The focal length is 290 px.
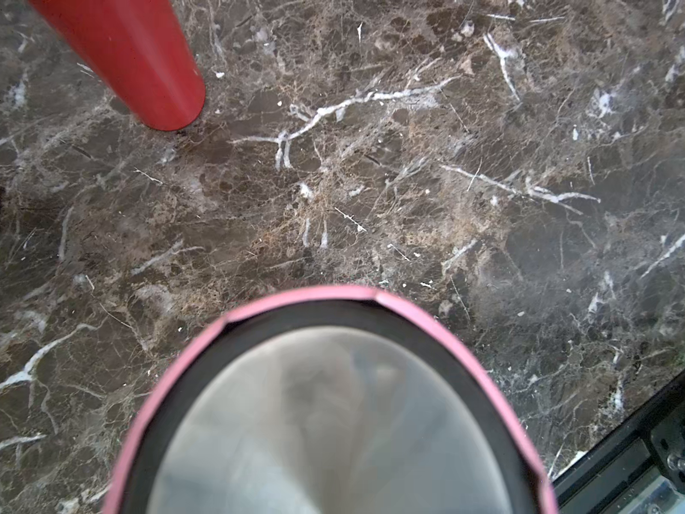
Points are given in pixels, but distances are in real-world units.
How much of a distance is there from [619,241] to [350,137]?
295 millimetres

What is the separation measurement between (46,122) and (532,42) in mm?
459

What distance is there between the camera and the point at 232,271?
0.24m

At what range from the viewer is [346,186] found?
265mm

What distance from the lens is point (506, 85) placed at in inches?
11.91

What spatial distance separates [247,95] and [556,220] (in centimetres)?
32.0

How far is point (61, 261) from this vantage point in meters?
0.21

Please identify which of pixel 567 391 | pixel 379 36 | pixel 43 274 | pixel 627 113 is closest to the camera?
pixel 43 274

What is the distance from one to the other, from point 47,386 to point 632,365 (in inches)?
21.21

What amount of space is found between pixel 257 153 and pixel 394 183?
0.13 m

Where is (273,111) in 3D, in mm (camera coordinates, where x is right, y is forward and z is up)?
(-63, 255, 123)

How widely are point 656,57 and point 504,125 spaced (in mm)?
198

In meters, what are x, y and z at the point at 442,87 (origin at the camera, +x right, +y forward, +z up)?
(0.096, 0.288, 0.154)

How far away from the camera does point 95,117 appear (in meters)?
0.23

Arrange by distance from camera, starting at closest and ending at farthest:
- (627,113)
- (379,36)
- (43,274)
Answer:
(43,274) < (379,36) < (627,113)

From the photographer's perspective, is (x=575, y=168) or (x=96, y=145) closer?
(x=96, y=145)

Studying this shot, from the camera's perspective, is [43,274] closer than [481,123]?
Yes

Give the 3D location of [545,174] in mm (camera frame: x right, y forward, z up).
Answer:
(202, 307, 78)

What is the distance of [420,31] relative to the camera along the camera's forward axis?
0.29m

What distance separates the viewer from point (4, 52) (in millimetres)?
213

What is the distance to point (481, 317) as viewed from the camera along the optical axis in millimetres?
286

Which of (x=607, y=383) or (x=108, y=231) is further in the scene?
(x=607, y=383)

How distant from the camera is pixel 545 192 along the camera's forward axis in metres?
0.31
